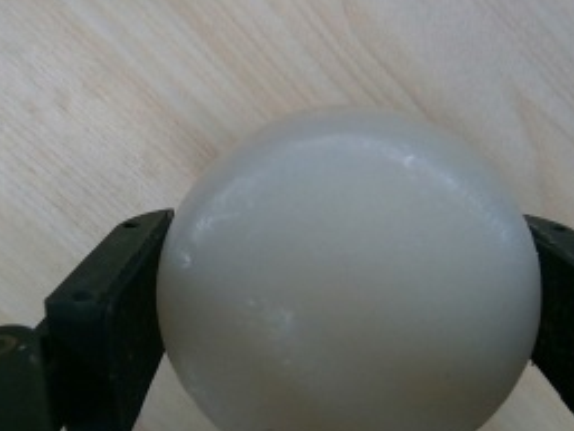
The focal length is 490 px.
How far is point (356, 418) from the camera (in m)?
0.081
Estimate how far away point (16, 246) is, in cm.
14.0
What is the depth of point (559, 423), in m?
0.158
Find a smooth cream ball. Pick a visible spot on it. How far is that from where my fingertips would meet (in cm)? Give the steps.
Where the fingertips would meet: pixel (332, 249), depth: about 11.2 cm
Smooth cream ball: pixel (349, 291), depth: about 7.5 cm
Forward = object depth - fingertip depth = 7.5 - 11.2 = -3.7 cm
Right of the fingertips: about 0.0 cm
Down from the fingertips: about 0.4 cm
Distance = sqrt(forward^2 + right^2 + down^2) = sqrt((-3.7)^2 + 0.0^2 + 0.4^2) = 3.7 cm
